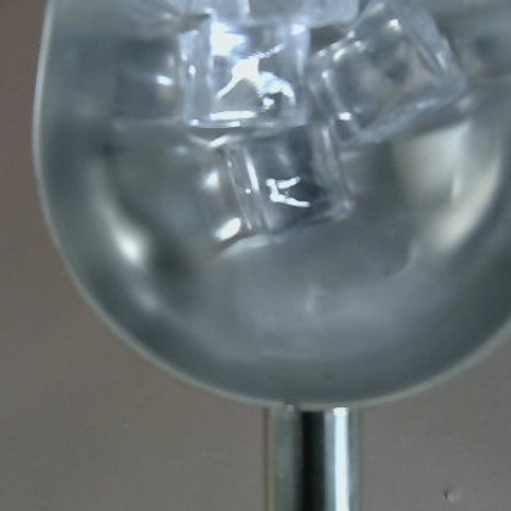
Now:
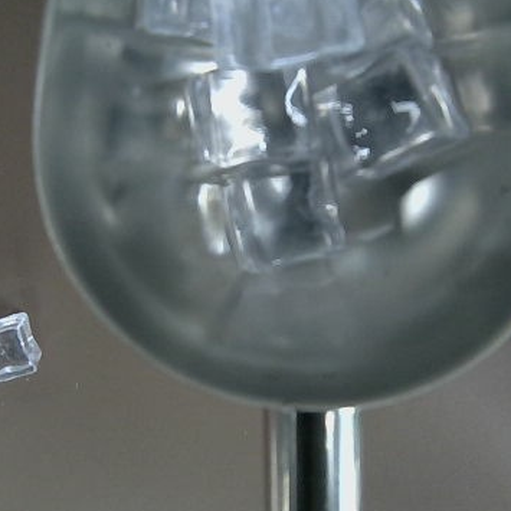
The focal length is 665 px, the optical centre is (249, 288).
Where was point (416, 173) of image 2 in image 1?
moved
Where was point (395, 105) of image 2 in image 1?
moved
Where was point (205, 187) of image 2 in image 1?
moved
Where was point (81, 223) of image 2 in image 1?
moved
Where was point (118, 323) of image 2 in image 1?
moved
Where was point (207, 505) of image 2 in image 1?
hidden
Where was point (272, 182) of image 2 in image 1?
moved
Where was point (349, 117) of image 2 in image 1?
moved
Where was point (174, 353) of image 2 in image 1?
moved
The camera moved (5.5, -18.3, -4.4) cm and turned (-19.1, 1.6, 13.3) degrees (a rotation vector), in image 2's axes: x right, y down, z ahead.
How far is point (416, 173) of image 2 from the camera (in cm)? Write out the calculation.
Match in image 1: it moved, so can't triangulate
Estimated depth ≈ 11.9 cm
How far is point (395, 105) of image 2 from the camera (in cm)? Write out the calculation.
Match in image 1: it moved, so can't triangulate
Estimated depth ≈ 11.6 cm
